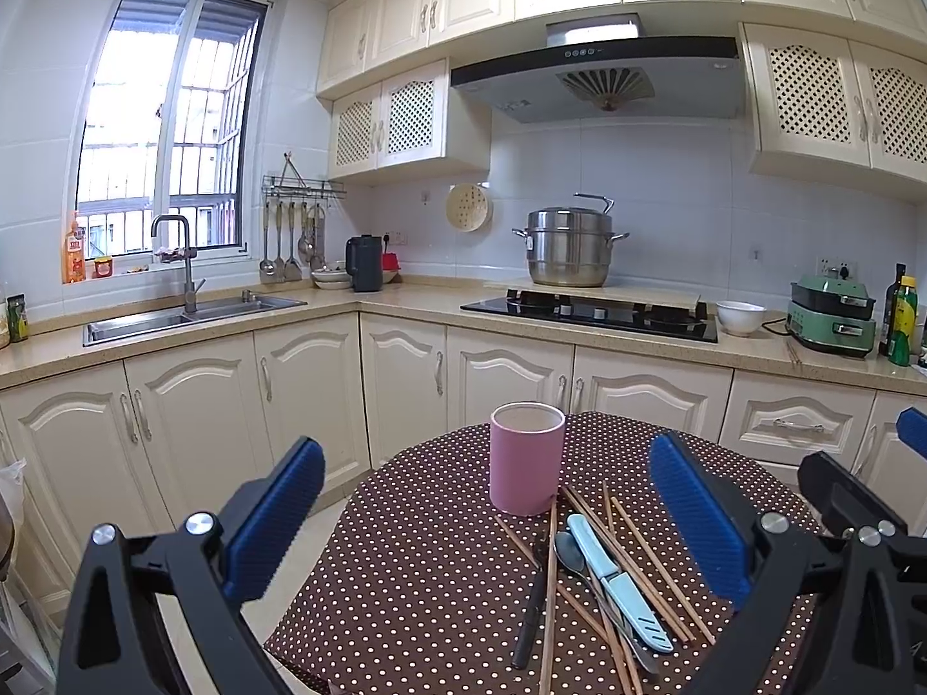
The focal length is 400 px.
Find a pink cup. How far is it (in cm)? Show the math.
Pixel: (526, 458)
Opposite edges: (490, 459), (561, 459)
Apparent span = 561 - 490 = 71 px
Real span: about 7.5 cm
Distance from the camera = focal length * real span / apparent span = 400 * 7.5 / 71 = 42.3 cm
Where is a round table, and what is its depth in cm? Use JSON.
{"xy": [418, 592], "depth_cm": 28.4}
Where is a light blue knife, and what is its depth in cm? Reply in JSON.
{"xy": [618, 585], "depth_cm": 25.7}
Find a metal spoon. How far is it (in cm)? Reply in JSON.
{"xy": [570, 550], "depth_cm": 30.7}
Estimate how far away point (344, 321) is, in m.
1.35
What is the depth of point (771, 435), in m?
0.73
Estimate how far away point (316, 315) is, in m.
1.24
